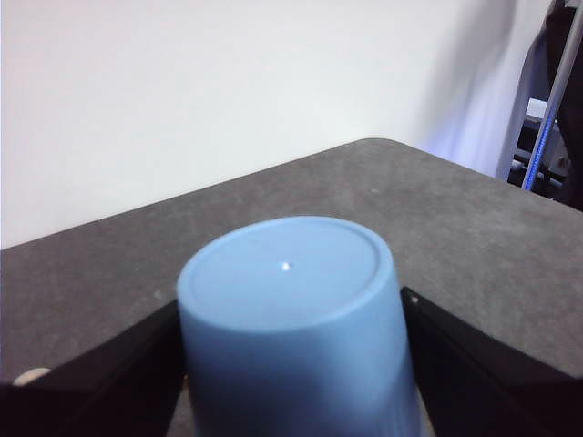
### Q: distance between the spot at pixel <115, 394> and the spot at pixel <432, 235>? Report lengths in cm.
51.2 centimetres.

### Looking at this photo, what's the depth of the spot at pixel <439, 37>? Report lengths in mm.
841 millimetres.

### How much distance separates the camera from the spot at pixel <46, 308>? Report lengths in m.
0.437 metres.

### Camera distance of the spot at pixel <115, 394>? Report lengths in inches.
3.3 inches.

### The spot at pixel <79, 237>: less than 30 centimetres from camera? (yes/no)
No.

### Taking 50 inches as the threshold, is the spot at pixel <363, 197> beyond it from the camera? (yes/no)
No.

